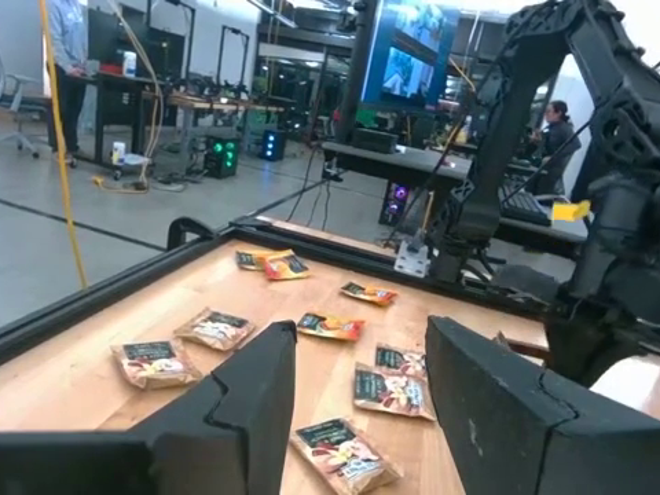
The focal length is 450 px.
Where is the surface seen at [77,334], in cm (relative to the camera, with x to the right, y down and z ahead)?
(-24.2, 8.4, 41.5)

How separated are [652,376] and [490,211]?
11.74 inches

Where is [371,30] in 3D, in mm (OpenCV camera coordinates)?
(106, -552, 1139)

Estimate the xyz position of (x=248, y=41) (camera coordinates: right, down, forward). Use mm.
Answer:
(-889, -2226, 4797)

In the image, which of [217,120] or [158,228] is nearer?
[158,228]

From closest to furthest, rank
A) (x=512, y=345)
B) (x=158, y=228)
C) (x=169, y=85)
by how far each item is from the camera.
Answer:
(x=512, y=345) < (x=158, y=228) < (x=169, y=85)

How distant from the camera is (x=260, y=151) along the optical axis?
5.58m

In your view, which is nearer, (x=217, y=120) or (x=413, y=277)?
(x=413, y=277)

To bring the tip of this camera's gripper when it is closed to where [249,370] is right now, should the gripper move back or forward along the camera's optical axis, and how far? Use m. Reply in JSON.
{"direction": "back", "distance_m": 0.034}

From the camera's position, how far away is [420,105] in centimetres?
149.9

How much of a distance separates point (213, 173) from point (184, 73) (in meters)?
1.13

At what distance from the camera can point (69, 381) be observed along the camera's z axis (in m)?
0.35

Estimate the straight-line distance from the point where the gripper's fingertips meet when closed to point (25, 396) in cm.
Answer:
33.7

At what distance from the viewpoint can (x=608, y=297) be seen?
367 millimetres

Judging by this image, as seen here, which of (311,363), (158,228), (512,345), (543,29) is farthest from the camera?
(158,228)

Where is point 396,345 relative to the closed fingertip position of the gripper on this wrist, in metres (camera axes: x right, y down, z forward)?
(0.071, 0.095, 0.416)

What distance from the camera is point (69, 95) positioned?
4.05 meters

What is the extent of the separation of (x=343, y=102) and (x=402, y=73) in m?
0.23

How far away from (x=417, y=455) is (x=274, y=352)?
321 mm

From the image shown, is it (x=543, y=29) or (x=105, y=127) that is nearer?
(x=543, y=29)

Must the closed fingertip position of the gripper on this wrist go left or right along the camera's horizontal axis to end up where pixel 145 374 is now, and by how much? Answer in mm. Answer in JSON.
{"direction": "left", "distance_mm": 164}

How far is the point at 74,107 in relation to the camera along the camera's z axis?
4118 mm

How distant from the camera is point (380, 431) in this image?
377 millimetres

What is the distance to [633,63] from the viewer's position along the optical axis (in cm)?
42.7

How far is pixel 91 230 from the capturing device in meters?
2.91

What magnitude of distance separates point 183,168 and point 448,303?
4.46 meters

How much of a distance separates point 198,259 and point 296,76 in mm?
4736
